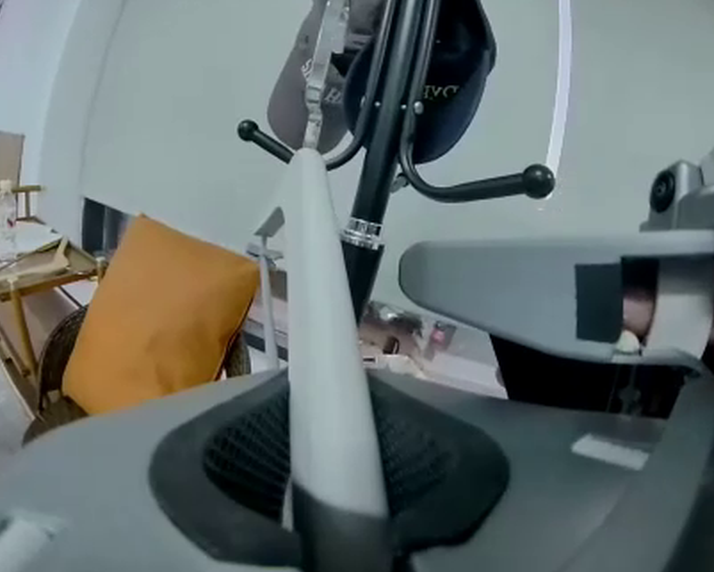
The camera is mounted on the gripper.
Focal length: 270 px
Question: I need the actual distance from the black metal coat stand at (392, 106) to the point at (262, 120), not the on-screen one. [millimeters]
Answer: The 3D distance between the black metal coat stand at (392, 106) and the point at (262, 120) comes to 629 millimeters.

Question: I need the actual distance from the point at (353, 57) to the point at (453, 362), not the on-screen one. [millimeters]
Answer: The 3D distance between the point at (353, 57) and the point at (453, 362) comes to 1313 millimeters.

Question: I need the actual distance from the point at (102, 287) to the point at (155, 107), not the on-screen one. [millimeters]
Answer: The 3D distance between the point at (102, 287) and the point at (155, 107) comes to 703 millimeters.

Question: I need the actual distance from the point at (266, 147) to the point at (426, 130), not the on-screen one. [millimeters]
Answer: The 3D distance between the point at (266, 147) and the point at (426, 130) comes to 165 millimeters.

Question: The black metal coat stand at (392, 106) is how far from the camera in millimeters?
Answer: Seen from the camera, the black metal coat stand at (392, 106) lies at a depth of 207 millimeters.

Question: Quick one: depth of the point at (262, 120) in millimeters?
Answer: The distance between the camera and the point at (262, 120) comes out to 654 millimeters.

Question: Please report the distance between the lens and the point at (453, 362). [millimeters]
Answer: Looking through the camera, the point at (453, 362) is about 1290 millimeters away.

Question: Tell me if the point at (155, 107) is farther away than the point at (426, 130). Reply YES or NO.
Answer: YES

